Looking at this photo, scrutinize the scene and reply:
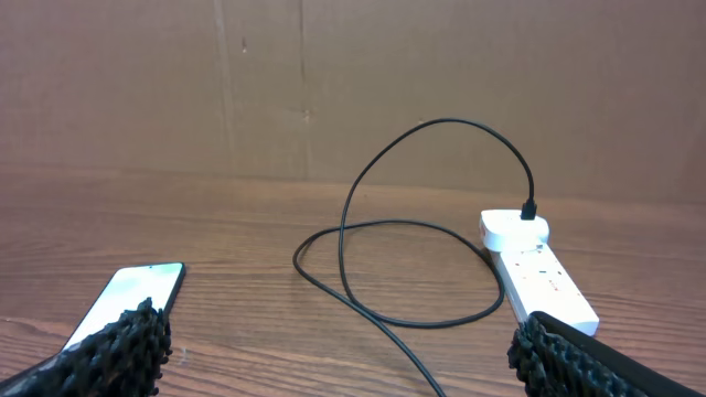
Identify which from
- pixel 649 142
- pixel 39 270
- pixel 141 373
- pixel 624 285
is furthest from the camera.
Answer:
pixel 649 142

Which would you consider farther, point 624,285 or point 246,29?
point 246,29

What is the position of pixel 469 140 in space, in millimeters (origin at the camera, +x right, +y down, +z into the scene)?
(196, -92, 587)

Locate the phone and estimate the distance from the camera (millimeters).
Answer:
(127,298), 360 millimeters

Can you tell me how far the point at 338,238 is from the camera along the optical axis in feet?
1.56

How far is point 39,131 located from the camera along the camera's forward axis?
0.70 m

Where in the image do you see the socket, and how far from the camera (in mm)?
(543, 276), 363 mm

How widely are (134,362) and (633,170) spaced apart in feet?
2.31

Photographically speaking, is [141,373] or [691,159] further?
[691,159]

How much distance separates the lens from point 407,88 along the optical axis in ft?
1.86

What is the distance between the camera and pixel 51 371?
61mm

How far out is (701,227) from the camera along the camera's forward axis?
19.68 inches

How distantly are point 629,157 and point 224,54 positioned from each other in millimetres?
670

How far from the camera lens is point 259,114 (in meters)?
0.62

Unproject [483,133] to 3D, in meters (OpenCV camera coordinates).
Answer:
(0.217, -0.102, 0.579)

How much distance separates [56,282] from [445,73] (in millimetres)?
575

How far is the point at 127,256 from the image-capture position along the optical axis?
44.1cm

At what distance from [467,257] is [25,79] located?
2.724ft

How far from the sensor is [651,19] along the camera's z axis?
48.3 centimetres

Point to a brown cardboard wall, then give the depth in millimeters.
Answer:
(331, 77), 579 millimeters
